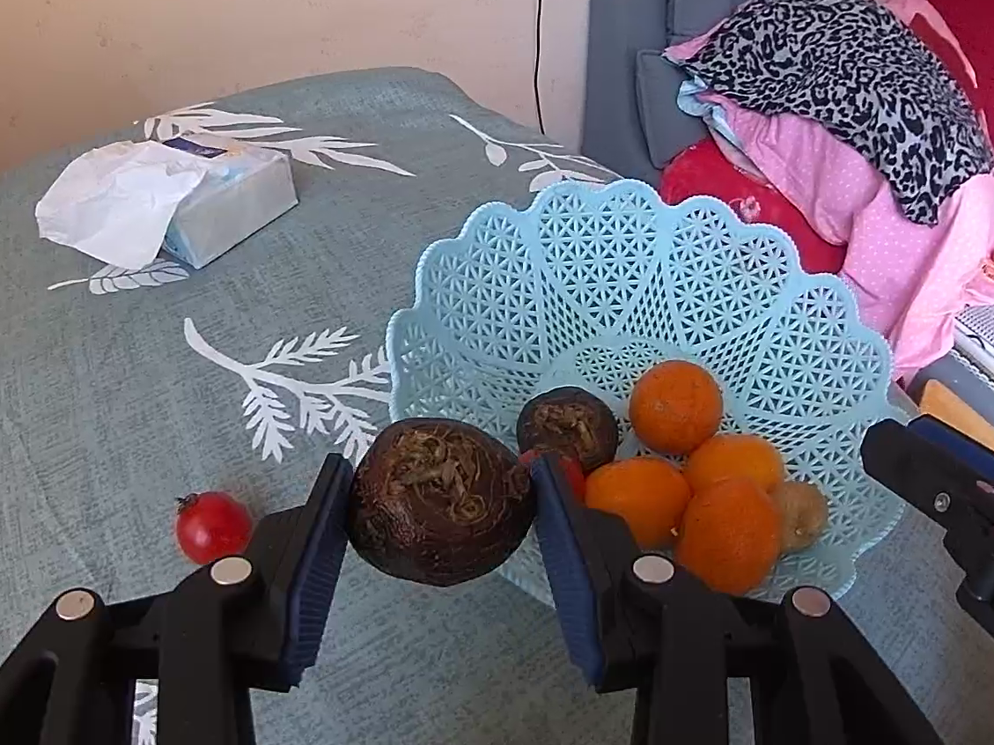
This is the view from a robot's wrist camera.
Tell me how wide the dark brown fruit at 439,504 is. 3.8 cm
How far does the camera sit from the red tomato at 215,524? 17.2 cm
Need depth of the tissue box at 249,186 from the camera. 31.9 cm
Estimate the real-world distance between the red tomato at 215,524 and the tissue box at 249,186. 22.0 cm
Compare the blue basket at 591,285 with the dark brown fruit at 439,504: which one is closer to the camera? The dark brown fruit
